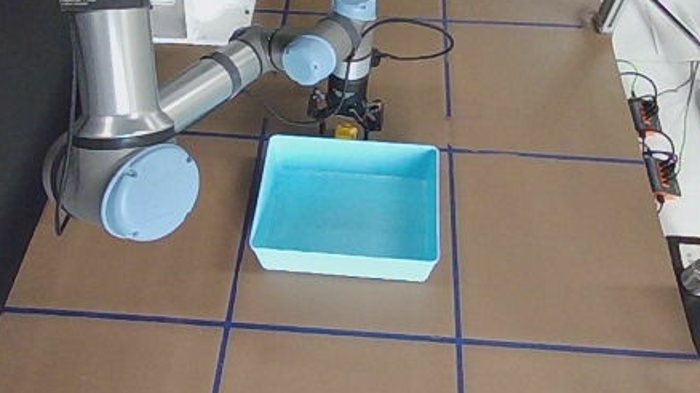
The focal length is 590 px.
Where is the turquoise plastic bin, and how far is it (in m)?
(355, 208), 1.149 m
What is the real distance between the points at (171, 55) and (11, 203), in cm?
47.3
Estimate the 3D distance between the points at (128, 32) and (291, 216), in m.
0.58
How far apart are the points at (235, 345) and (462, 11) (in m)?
0.97
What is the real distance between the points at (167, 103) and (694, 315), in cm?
97.8
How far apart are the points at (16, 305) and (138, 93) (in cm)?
61.4
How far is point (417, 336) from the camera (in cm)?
101.1
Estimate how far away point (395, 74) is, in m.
1.36
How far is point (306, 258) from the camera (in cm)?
102.3
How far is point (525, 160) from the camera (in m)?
1.22
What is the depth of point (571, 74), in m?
1.36
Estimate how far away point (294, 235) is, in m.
1.12
